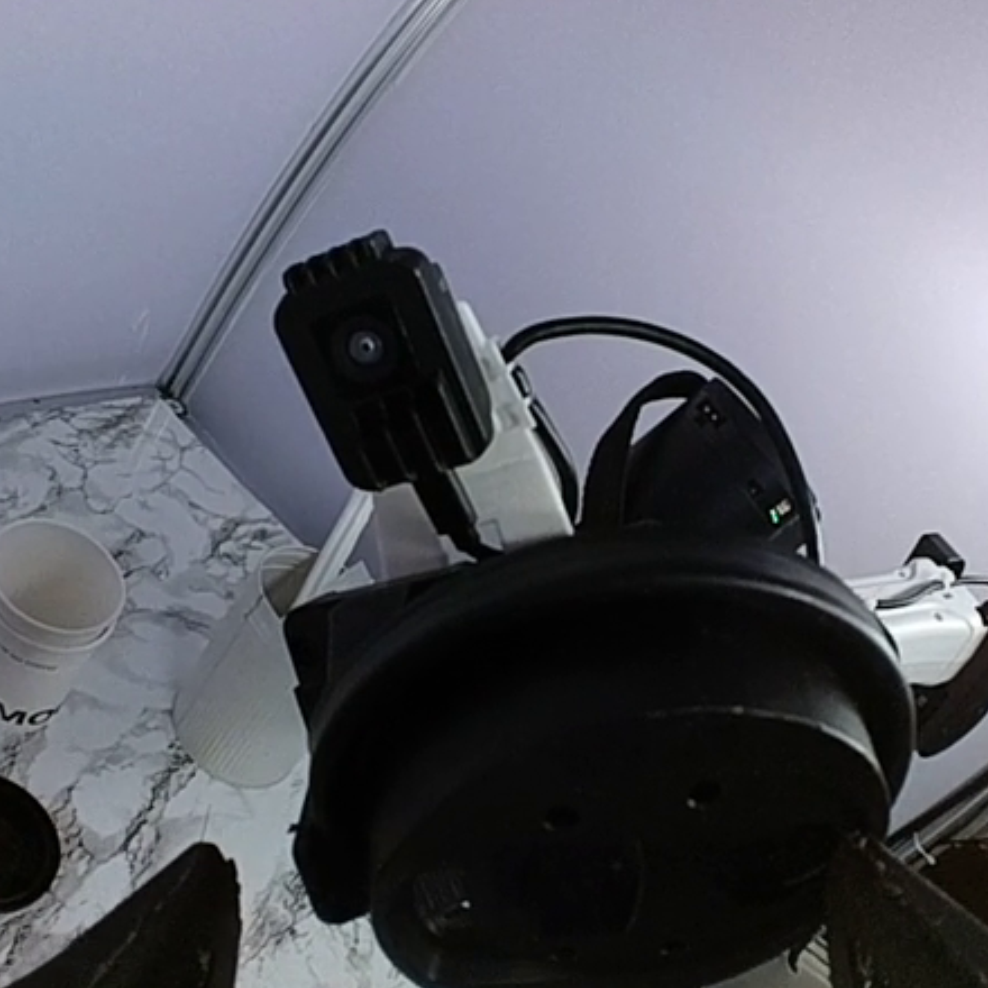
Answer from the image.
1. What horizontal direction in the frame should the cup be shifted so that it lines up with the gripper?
right
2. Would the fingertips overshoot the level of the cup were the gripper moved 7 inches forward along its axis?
no
